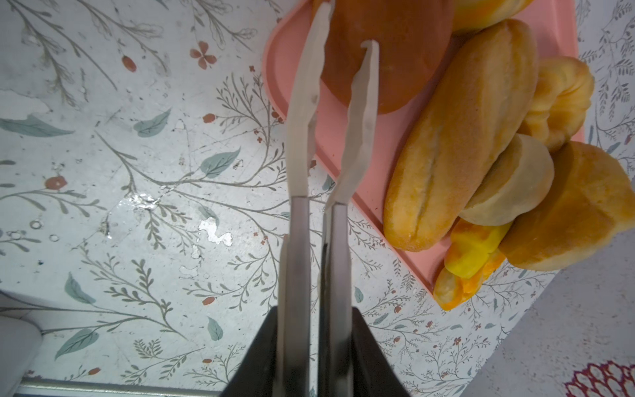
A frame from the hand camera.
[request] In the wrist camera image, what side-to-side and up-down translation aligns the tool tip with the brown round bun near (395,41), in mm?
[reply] right 47 and up 103
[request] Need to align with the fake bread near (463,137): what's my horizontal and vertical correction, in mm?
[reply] right 118 and up 46
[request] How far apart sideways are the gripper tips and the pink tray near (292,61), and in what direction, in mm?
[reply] left 14
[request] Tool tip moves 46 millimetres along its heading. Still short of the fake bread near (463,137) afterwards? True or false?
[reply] True
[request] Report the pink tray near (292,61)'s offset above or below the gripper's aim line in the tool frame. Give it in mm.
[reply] up 95
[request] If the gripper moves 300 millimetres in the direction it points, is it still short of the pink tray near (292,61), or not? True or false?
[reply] False
